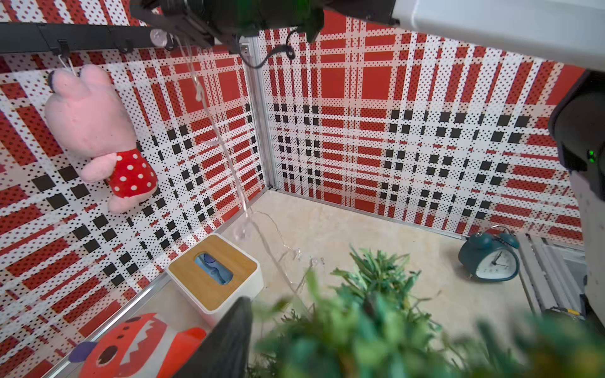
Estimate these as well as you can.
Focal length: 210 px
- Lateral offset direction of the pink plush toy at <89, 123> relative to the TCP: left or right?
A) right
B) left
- B
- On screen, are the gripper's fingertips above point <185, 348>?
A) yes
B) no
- A
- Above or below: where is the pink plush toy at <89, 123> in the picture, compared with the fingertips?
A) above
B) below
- A
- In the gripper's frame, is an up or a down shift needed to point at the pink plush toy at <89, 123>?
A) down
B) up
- B
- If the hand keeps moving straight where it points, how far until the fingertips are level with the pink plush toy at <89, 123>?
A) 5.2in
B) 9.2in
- B
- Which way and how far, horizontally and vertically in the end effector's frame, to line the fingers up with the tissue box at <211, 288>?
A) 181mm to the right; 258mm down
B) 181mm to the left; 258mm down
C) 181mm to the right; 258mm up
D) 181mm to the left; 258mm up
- B
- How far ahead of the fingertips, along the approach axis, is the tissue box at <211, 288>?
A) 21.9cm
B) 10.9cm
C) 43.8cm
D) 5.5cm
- A
